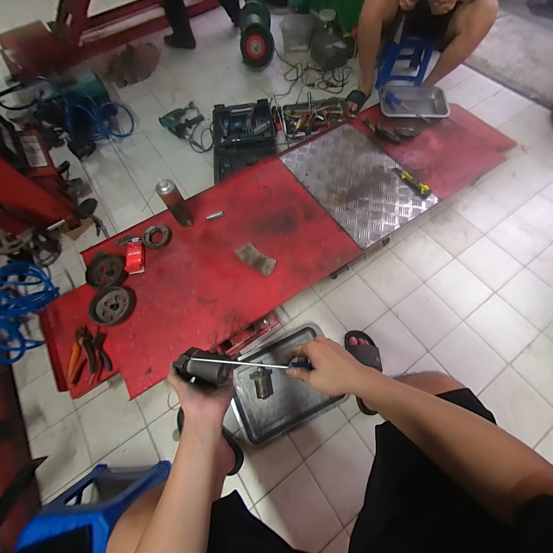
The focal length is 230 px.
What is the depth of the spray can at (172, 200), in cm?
82.7
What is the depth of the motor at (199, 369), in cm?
45.6
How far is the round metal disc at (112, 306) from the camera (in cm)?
78.6
